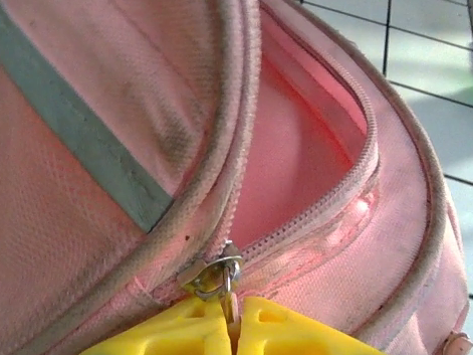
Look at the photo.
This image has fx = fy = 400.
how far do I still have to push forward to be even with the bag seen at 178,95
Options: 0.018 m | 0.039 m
0.018 m
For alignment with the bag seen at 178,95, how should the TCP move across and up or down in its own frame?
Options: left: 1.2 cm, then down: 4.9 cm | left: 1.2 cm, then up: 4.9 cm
left: 1.2 cm, then up: 4.9 cm
